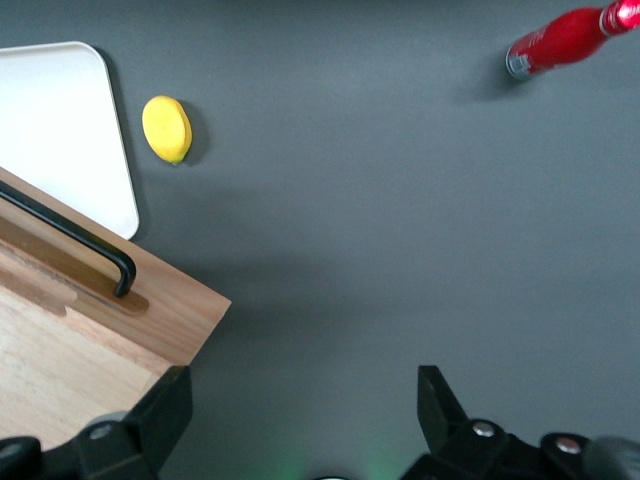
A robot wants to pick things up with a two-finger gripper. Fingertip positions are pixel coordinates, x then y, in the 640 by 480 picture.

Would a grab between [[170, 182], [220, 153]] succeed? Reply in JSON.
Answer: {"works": false, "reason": "misses"}

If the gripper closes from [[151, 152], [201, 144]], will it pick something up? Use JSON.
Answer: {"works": true}

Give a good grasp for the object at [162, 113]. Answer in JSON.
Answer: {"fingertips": [[140, 125], [202, 121]]}

